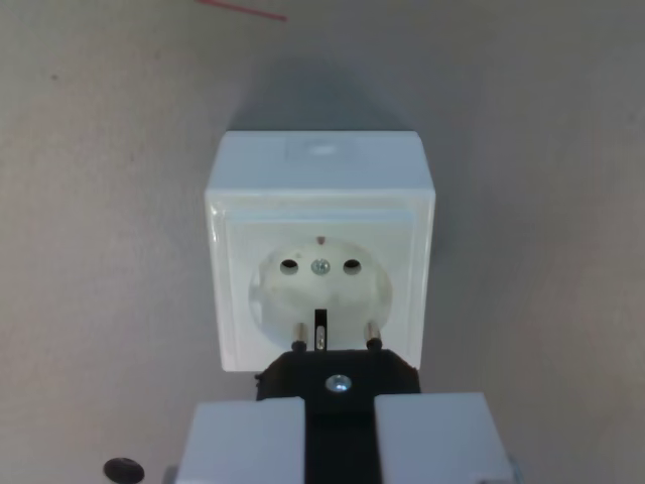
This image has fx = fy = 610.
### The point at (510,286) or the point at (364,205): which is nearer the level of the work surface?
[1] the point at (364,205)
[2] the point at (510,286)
[2]

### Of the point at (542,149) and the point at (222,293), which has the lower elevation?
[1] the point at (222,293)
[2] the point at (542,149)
[2]

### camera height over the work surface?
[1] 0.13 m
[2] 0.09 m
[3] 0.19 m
[3]

